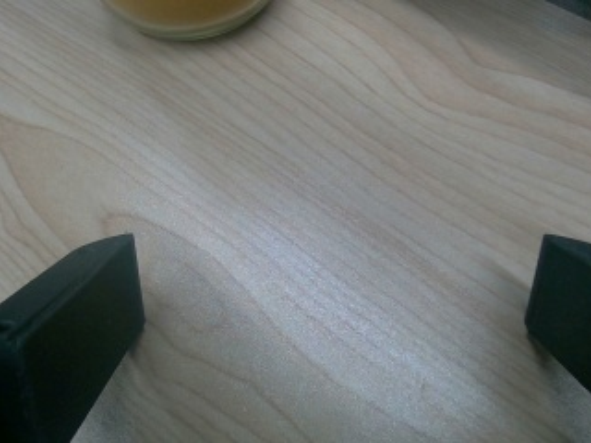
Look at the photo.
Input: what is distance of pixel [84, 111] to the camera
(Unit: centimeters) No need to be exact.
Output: 14 centimeters
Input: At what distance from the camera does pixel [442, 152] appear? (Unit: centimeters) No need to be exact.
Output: 13 centimeters
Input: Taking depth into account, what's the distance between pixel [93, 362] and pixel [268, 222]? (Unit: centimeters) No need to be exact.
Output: 6 centimeters
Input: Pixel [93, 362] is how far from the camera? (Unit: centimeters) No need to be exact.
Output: 7 centimeters
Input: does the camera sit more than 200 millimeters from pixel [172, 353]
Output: no
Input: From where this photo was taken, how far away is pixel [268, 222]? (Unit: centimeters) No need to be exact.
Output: 11 centimeters
